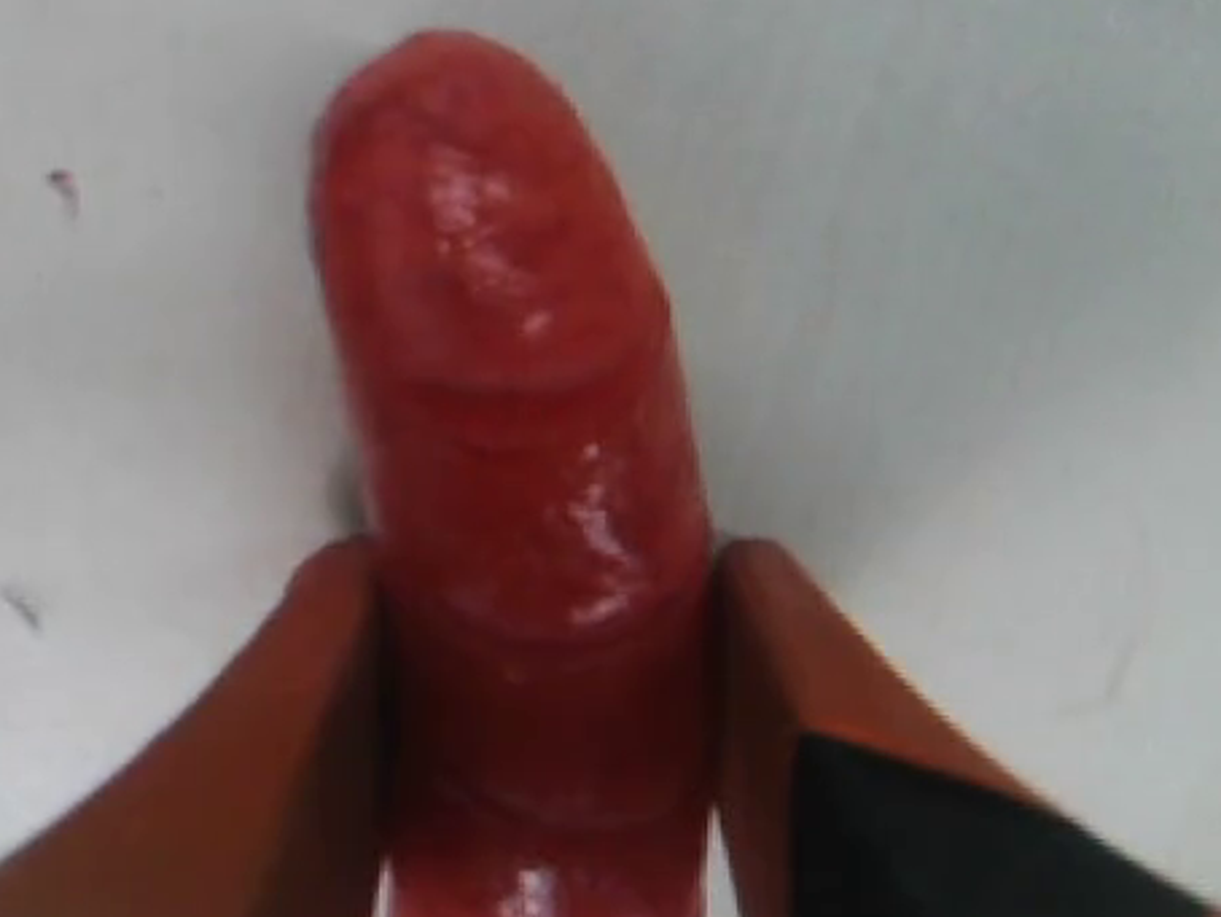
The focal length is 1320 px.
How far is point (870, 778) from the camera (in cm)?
7.8
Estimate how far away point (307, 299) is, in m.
0.12
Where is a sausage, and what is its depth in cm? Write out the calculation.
Location: (501, 329)
Edges: (376, 532), (705, 499)
Size in pixels = √((705 − 376)² + (532 − 499)²) = 331 px
Physical size ≈ 2.7 cm
Distance = focal length × physical size ÷ size in pixels = 1320 × 2.7 ÷ 331 = 10.8 cm
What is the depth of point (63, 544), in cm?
11.7
